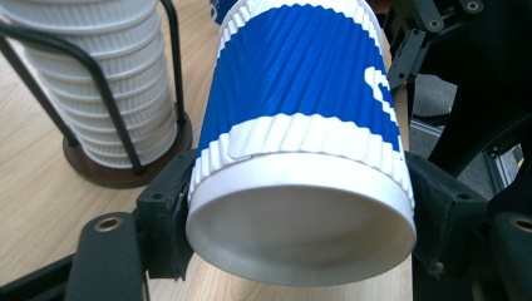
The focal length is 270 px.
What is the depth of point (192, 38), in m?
0.37
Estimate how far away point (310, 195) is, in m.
0.06
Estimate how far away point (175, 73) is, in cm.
21.7
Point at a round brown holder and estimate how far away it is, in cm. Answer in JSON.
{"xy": [113, 178], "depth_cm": 21.8}
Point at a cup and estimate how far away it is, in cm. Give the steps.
Position in the image: (300, 222)
Endpoints: (200, 142), (400, 142)
Size in the image = 400 - 200 = 200 px
Real size ≈ 5.2 cm
Depth = focal length · real size / size in the image = 270 · 5.2 / 200 = 7.0 cm
